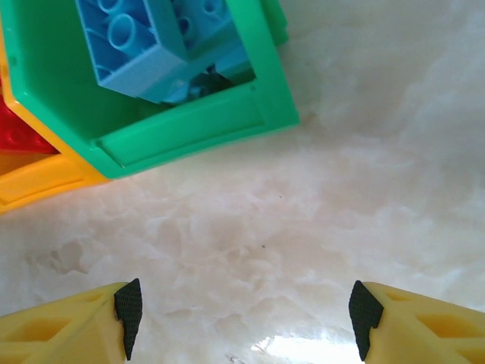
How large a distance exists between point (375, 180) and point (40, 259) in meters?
0.278

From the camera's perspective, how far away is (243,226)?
183mm

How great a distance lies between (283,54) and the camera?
170mm

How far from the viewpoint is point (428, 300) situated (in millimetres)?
75

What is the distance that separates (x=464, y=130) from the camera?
5.41 inches

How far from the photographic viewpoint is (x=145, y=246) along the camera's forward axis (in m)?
0.213

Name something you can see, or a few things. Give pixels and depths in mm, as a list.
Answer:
- green container (190, 125): 148 mm

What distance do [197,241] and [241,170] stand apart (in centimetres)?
5.6

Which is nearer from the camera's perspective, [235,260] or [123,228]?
[235,260]

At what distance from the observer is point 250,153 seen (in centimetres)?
18.0

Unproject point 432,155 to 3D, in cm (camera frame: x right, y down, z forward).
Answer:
(9.2, -1.5, 14.3)

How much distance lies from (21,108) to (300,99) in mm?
143

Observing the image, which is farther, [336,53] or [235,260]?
[235,260]

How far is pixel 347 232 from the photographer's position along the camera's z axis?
15.9cm

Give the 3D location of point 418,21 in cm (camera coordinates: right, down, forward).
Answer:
(8.5, -8.0, 14.4)

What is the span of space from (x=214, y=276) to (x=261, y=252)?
0.121 ft

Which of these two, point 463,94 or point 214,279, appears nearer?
point 463,94

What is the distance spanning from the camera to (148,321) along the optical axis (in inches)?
8.43
